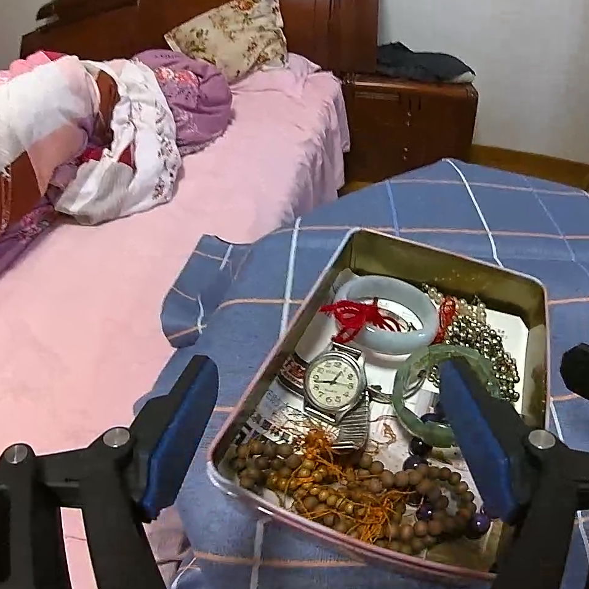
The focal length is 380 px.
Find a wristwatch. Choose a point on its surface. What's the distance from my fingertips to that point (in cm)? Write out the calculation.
Where the fingertips would meet: pixel (326, 361), depth ≈ 13.1 cm
Wristwatch: pixel (335, 383), depth ≈ 20.3 cm
Forward = object depth - fingertip depth = 20.3 - 13.1 = 7.2 cm
Right of the fingertips ≈ 0.5 cm
Down from the fingertips ≈ 3.2 cm
Total distance = √(forward² + right² + down²) = √(7.2² + 0.5² + 3.2²) = 7.9 cm
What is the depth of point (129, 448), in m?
0.070
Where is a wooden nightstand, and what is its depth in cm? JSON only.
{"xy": [407, 125], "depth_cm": 141.0}
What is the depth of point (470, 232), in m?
0.342
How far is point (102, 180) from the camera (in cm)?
60.8
